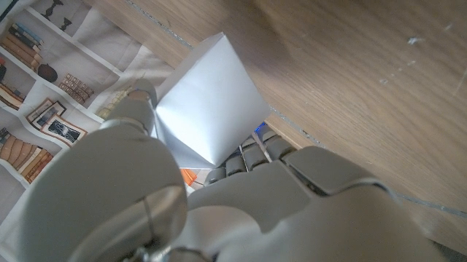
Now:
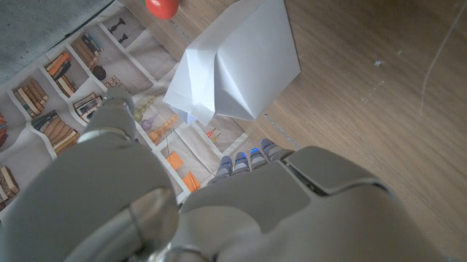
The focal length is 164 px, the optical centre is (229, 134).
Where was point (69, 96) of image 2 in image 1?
[18, 108]
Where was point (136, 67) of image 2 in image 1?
[93, 58]
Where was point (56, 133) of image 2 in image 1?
[16, 154]
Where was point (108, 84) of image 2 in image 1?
[63, 85]
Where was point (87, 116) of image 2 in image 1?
[50, 128]
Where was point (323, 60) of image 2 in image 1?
[335, 39]
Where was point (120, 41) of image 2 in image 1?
[63, 28]
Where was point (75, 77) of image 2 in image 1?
[17, 83]
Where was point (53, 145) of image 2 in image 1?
[17, 169]
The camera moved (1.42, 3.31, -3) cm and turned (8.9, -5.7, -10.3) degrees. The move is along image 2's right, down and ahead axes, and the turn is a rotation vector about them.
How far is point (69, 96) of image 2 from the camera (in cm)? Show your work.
Same point in image 1: (18, 108)
Lens distortion: small
Corrected for the turn = (18, 108) rotated by (-8.9, 5.7, 10.3) degrees = (66, 104)
Parallax in y = 104 - 96 = 8 px, too small to triangulate
Estimated depth ≈ 67.1 cm
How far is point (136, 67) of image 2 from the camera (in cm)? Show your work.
Same point in image 1: (93, 58)
Lens distortion: small, but non-square pixels can throw off triangulation
Estimated depth ≈ 68.1 cm
